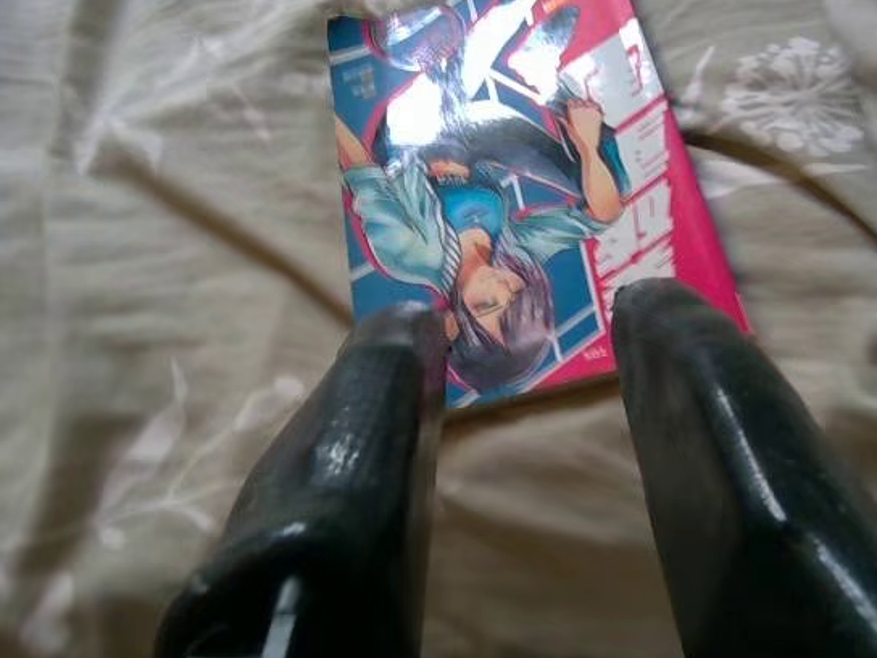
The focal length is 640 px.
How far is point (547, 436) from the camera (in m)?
0.24
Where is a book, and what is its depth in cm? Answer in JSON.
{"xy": [516, 234], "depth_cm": 27.3}
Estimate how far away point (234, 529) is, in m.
0.06
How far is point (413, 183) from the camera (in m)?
0.30
